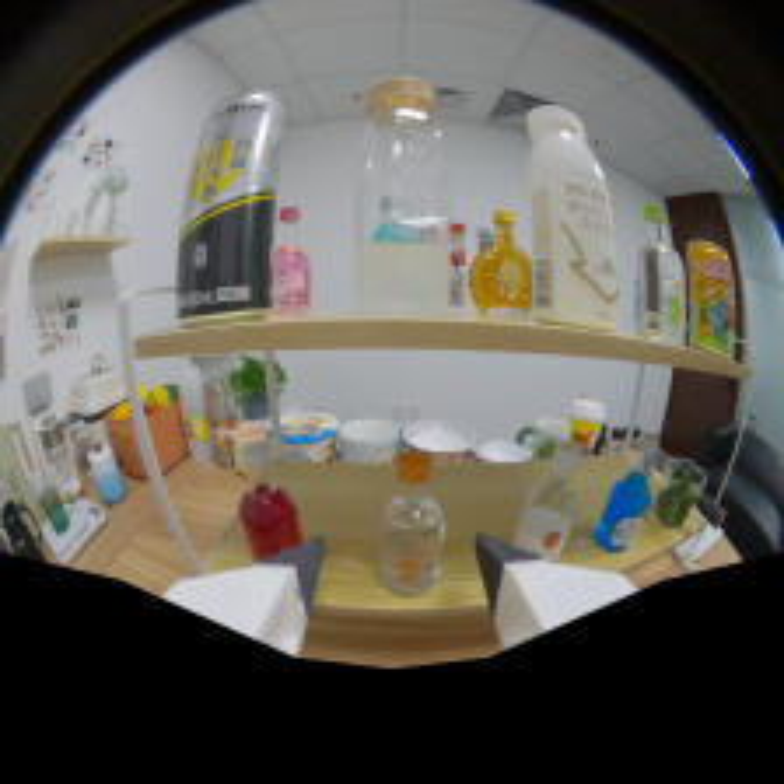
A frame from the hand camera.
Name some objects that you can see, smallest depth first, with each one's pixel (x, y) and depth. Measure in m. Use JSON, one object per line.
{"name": "clear glass jar", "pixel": [400, 190], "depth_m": 0.110}
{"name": "black and silver can", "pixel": [225, 236], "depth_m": 0.112}
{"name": "white yogurt bottle", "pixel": [572, 218], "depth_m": 0.113}
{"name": "clear bottle with orange cap", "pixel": [411, 523], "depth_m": 0.153}
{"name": "clear bottle with white cap", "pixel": [547, 519], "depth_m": 0.160}
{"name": "red bottle", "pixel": [267, 512], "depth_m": 0.162}
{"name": "blue bottle", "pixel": [628, 502], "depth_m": 0.168}
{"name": "yellow liquor bottle", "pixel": [502, 274], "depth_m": 0.225}
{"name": "pink bottle", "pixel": [292, 271], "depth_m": 0.225}
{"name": "white bowl", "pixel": [442, 439], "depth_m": 0.596}
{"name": "white bowl", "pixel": [491, 449], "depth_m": 0.638}
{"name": "green potted plant", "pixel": [246, 383], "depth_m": 1.267}

